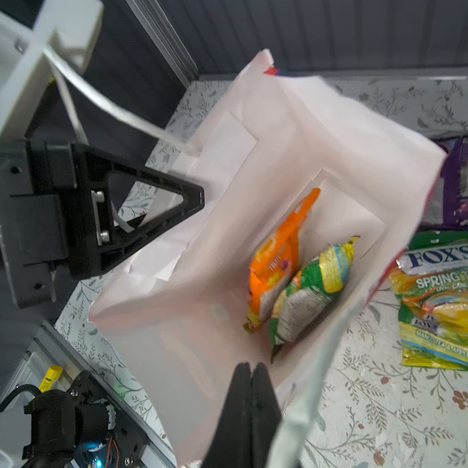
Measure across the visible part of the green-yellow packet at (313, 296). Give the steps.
Actual size ~ 4.0 cm
Opposite edges: (292, 278), (327, 307)
Size in pixels = sqrt((327 - 292)**2 + (307 - 278)**2) = 45 px
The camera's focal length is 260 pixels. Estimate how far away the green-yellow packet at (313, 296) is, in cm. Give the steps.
Depth = focal length * actual size / size in pixels = 260 * 4.0 / 45 = 23.1 cm
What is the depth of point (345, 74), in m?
0.550
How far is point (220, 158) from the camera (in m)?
0.195
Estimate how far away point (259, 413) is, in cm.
6.9
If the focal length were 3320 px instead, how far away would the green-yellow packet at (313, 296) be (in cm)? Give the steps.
Depth = focal length * actual size / size in pixels = 3320 * 4.0 / 45 = 295.1 cm
